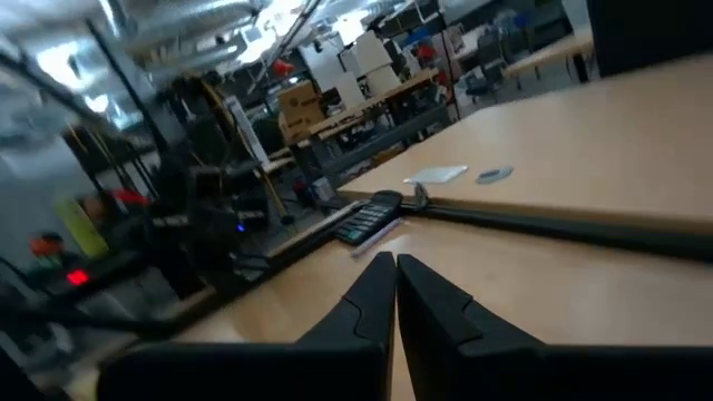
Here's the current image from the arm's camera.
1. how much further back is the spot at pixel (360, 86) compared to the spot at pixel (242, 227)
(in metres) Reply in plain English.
The spot at pixel (360, 86) sits 1.90 m further back.
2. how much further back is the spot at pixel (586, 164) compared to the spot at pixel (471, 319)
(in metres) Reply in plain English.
The spot at pixel (586, 164) sits 0.52 m further back.
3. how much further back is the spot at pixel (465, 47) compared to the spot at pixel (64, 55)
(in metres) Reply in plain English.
The spot at pixel (465, 47) sits 1.61 m further back.
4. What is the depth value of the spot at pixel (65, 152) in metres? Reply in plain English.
The camera is 4.24 m from the spot at pixel (65, 152).
